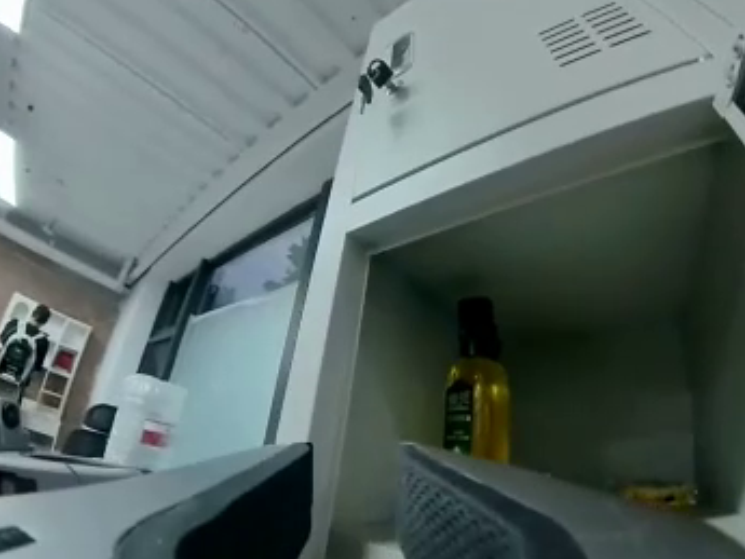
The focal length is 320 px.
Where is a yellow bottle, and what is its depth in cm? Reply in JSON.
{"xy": [473, 380], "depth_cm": 25.8}
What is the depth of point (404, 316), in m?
0.329
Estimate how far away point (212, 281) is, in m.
2.947
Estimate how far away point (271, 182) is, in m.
2.073
